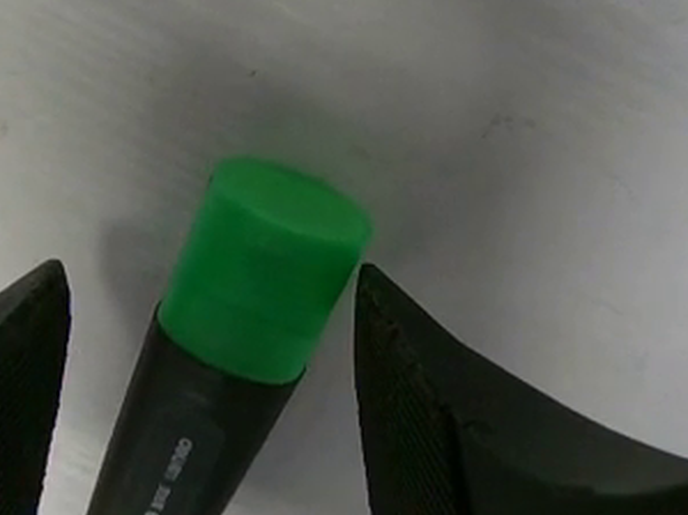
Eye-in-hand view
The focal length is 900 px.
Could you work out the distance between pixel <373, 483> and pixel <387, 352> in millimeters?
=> Roughly 23 millimetres.
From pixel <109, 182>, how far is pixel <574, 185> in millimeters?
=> Roughly 76 millimetres.
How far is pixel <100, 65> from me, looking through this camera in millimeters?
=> Roughly 139 millimetres.
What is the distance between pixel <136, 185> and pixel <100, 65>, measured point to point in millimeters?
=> Roughly 22 millimetres.
